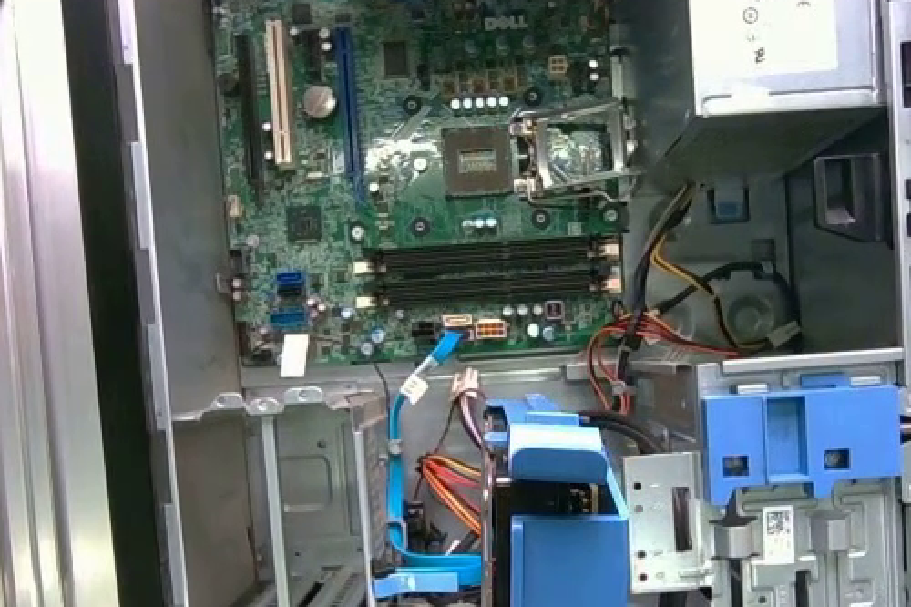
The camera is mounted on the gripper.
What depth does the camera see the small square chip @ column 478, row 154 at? 44.0 cm
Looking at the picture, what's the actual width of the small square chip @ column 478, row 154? 4.1 cm
